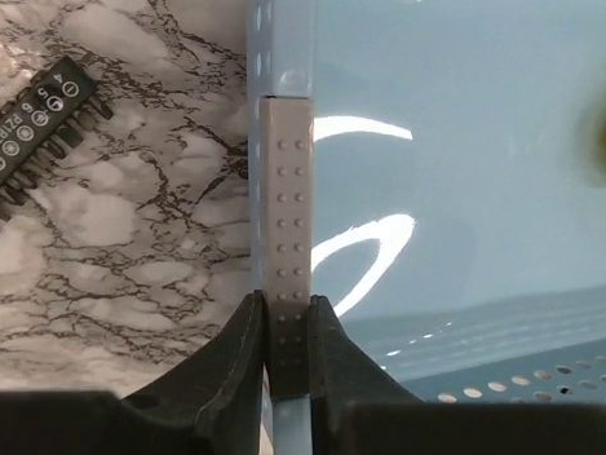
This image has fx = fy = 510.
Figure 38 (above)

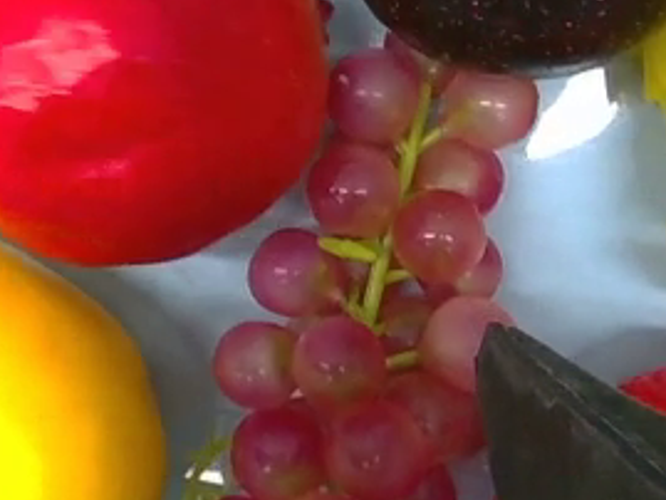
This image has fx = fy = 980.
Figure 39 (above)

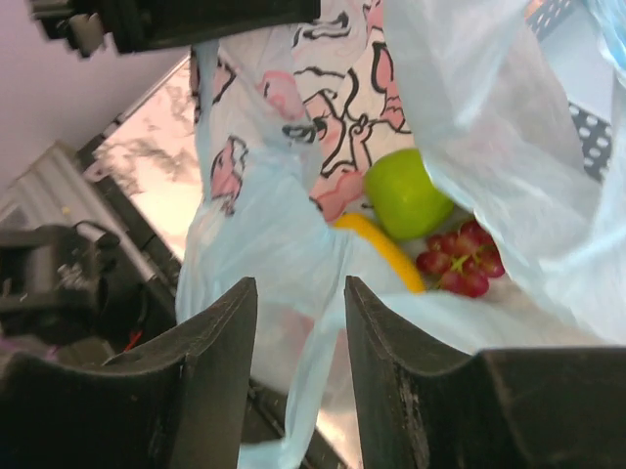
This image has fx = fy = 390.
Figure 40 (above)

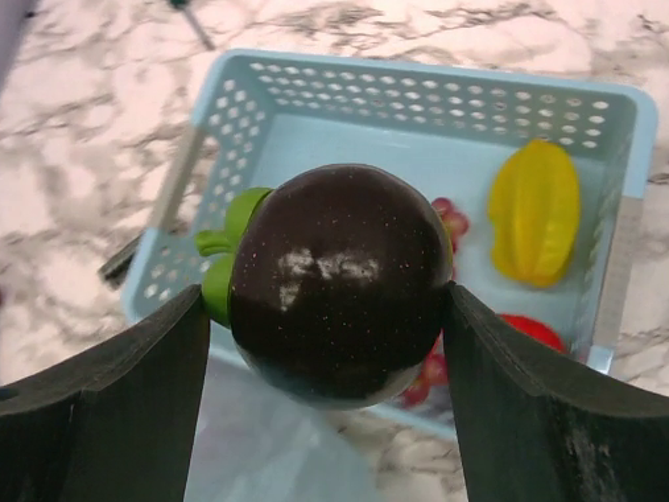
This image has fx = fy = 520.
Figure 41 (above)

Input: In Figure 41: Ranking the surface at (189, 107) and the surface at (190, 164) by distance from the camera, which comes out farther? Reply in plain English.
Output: The surface at (189, 107), it's more distant.
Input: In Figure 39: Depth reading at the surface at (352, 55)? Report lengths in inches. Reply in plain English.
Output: Close to 7.7 inches.
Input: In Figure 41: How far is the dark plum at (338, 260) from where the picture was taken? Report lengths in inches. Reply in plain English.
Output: The depth is 5.0 inches.
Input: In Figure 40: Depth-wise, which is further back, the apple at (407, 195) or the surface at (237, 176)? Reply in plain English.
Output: Looks like the apple at (407, 195).
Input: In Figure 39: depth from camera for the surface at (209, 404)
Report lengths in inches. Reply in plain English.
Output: About 9.0 inches from the camera.
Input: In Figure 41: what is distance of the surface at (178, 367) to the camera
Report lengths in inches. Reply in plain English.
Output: Approximately 4.4 inches.
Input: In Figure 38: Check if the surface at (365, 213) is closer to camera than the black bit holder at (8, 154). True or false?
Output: false
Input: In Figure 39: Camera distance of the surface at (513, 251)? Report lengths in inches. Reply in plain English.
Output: The surface at (513, 251) sits about 8.5 inches away.
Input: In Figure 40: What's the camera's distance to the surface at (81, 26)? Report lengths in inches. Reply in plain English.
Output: Maybe 4.3 inches.
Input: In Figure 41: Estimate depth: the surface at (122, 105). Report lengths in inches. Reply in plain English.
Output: The camera is 20.5 inches from the surface at (122, 105).
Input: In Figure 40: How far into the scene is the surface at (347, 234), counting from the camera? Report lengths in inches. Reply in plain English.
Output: 9.0 inches.
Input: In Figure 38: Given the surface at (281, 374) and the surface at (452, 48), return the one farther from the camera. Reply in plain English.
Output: It's the surface at (452, 48).
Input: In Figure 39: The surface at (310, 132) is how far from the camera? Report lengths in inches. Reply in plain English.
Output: Approximately 7.1 inches.
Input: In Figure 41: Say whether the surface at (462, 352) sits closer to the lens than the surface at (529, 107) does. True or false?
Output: true
